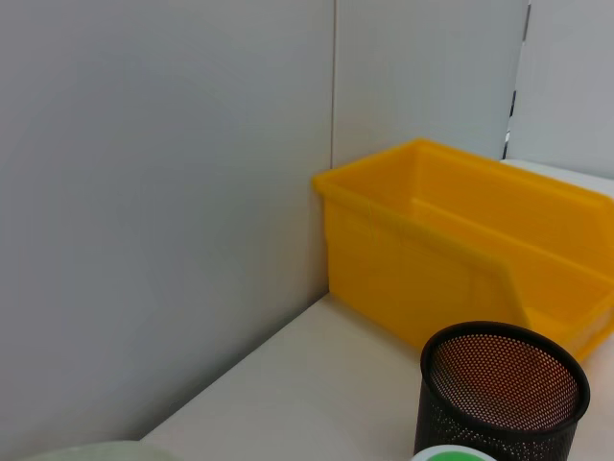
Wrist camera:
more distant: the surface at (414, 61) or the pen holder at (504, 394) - the surface at (414, 61)
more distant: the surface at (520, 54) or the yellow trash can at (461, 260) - the surface at (520, 54)
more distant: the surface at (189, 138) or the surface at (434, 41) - the surface at (434, 41)
